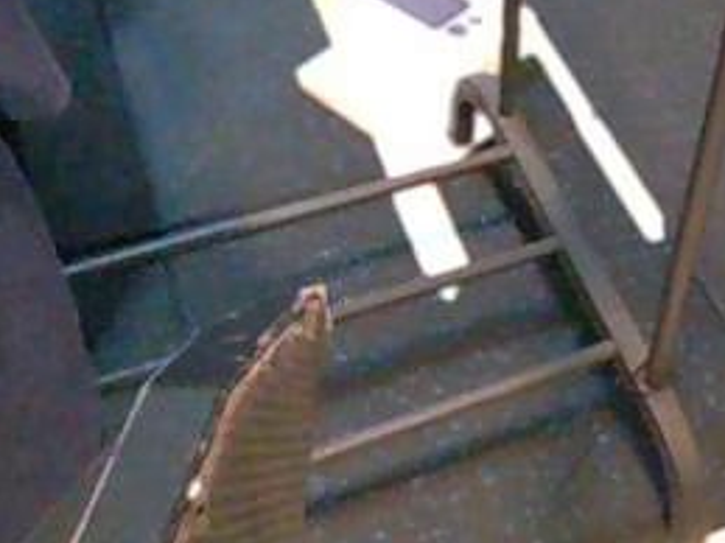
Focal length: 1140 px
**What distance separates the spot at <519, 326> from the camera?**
Somewhere near 38.5 inches.

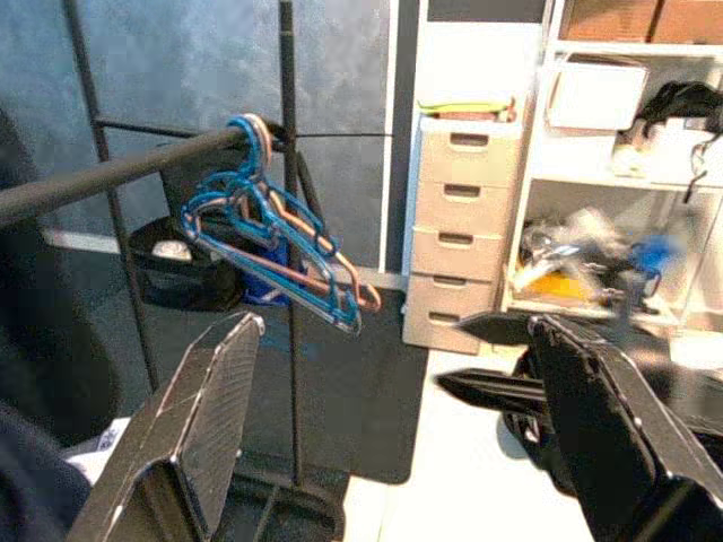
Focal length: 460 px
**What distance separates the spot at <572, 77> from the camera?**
Somewhere near 48.4 inches.

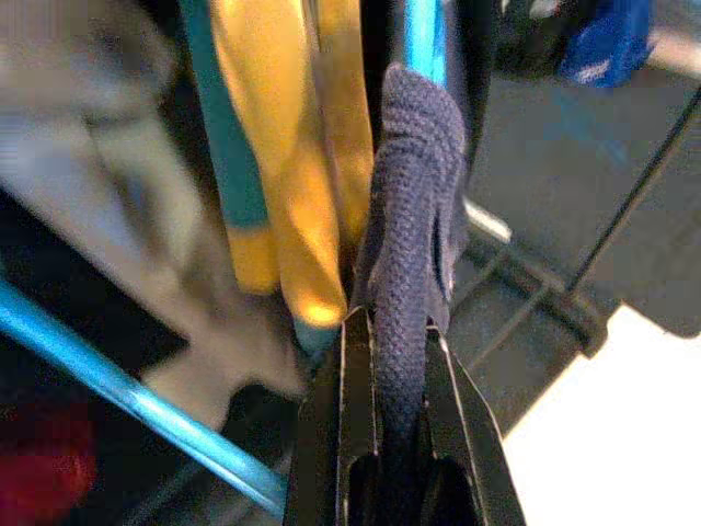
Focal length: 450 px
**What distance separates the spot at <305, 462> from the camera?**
Somewhere near 2.6 inches.

